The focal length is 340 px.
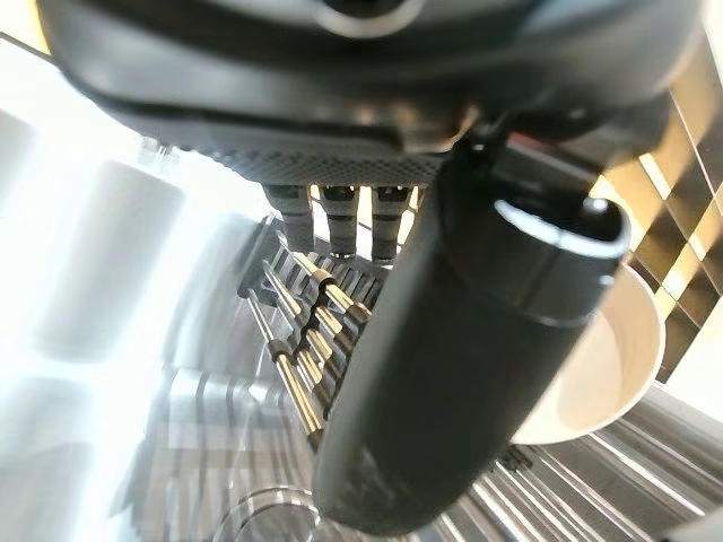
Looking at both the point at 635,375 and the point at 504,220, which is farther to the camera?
the point at 635,375

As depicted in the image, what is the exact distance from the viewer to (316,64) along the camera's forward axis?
48 mm

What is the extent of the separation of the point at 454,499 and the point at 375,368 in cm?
3.5

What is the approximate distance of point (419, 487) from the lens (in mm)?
76

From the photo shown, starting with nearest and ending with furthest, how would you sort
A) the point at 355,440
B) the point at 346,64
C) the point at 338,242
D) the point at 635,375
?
1. the point at 346,64
2. the point at 355,440
3. the point at 338,242
4. the point at 635,375

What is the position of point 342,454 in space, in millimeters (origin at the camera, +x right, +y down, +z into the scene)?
(-8, 41, 83)

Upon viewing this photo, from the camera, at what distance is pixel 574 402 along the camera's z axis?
287 mm

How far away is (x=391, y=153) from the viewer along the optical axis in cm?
6.4

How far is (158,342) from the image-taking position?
0.334m

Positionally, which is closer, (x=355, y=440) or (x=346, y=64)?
(x=346, y=64)

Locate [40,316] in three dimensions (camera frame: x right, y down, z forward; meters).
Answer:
(-0.284, 0.026, 0.289)

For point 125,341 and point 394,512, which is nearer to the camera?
point 394,512

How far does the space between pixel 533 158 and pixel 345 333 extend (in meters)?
0.110

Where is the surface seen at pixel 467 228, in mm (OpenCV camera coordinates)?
(14, -9, 55)

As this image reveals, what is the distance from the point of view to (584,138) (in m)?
0.054

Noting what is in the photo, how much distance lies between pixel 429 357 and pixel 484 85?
44 mm

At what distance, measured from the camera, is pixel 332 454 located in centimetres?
8.6

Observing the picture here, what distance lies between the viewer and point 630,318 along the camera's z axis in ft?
0.972

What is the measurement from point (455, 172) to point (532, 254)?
19mm

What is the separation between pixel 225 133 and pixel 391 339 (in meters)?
0.047

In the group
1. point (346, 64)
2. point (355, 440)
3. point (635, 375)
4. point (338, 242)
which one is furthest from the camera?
point (635, 375)

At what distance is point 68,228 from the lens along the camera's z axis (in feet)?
0.909
